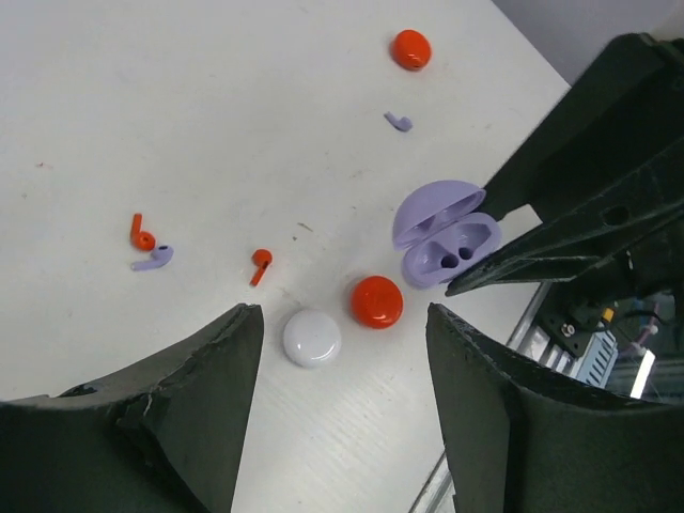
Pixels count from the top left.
1. To grasp the purple case at x=445, y=237, what opening width is needed? (Unit: cm)
About 4.3 centimeters
2. how far the purple case at x=445, y=237 from the pale purple earbud at x=162, y=253
(Unit: cm)
About 23.5 centimeters
3. Which is further off, the pale purple earbud at x=162, y=253 or the purple case at x=445, y=237?
The pale purple earbud
